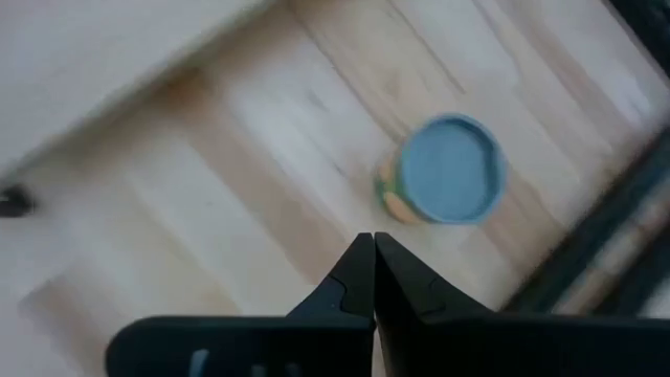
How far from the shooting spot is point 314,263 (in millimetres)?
227

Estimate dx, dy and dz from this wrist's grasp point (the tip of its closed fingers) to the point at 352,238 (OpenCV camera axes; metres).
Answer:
(-0.002, 0.014, 0.124)

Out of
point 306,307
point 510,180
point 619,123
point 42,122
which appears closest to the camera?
point 306,307

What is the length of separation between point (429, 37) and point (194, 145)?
0.190 meters

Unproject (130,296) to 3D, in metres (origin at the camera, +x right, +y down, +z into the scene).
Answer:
(-0.127, 0.064, 0.205)

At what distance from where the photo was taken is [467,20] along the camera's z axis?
0.879 ft

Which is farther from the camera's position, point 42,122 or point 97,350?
point 97,350

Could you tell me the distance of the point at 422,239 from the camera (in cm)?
24.2

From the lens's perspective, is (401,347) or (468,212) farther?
(468,212)

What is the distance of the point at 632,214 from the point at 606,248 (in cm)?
3.5

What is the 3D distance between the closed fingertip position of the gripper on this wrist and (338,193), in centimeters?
12.7

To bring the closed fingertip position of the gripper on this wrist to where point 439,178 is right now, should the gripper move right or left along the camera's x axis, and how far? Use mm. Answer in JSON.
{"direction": "right", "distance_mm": 47}

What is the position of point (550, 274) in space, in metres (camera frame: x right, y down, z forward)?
(0.154, 0.062, 0.247)

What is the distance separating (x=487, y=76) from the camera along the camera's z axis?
0.265 meters

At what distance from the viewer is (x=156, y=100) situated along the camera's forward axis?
0.722 ft

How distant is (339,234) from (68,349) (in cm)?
17.3

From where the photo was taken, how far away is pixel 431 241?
0.243 meters

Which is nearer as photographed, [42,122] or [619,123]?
[42,122]

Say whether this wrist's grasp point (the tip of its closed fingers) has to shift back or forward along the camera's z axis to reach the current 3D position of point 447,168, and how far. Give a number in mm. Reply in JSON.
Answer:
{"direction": "forward", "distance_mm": 88}

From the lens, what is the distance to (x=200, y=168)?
0.220 metres

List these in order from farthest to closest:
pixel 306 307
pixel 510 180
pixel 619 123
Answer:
1. pixel 619 123
2. pixel 510 180
3. pixel 306 307

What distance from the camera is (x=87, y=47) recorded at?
0.581 feet

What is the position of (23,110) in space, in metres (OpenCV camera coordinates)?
(-0.158, -0.040, 0.168)

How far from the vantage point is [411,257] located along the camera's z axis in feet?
0.284

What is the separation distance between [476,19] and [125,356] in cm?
31.0

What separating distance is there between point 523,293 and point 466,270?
0.046 m

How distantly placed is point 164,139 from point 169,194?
35 millimetres
